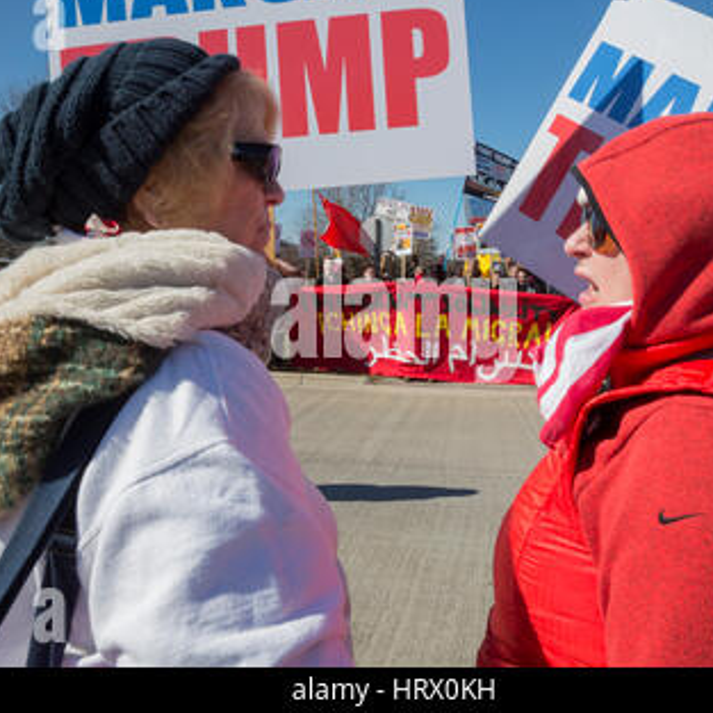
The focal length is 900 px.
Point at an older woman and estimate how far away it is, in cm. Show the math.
Location: (153, 335)
Endpoints: (103, 53), (176, 664)
Size in the image = √((176 − 103)² + (664 − 53)²) = 615 px
Physical size ≈ 73.4 cm
Distance from the camera = focal length × physical size / size in the image = 900 × 73.4 / 615 = 107.4 cm
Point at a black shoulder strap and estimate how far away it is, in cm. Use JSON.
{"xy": [35, 529], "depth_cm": 102.9}
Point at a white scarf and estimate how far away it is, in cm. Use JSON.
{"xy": [126, 285], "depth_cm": 109.8}
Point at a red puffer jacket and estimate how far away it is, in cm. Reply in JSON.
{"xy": [689, 433], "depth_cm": 118.1}
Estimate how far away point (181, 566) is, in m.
0.978
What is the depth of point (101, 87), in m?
1.229
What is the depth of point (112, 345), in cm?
105.8
